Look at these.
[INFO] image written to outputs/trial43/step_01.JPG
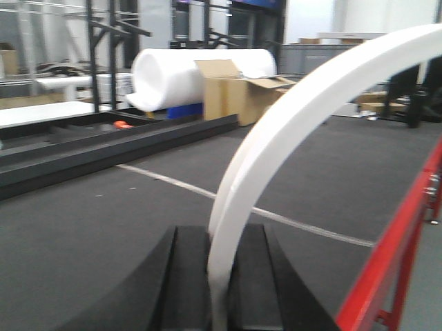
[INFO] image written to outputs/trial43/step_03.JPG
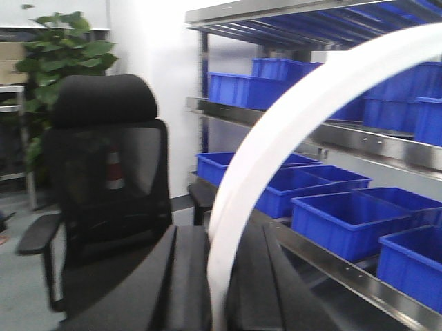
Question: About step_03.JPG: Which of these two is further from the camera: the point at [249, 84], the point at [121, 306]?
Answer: the point at [249, 84]

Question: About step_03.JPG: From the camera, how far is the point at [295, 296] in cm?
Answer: about 7.5 cm

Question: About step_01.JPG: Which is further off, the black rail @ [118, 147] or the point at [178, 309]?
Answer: the black rail @ [118, 147]

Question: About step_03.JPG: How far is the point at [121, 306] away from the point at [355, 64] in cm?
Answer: about 7.7 cm

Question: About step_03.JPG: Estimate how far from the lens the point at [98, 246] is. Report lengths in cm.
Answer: about 151.7 cm

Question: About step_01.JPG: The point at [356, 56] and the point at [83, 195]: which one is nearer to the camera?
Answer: the point at [356, 56]

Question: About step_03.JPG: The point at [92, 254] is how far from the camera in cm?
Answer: about 148.1 cm

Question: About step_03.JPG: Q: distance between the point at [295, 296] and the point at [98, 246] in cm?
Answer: about 158.4 cm

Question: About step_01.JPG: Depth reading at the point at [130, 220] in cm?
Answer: about 83.6 cm

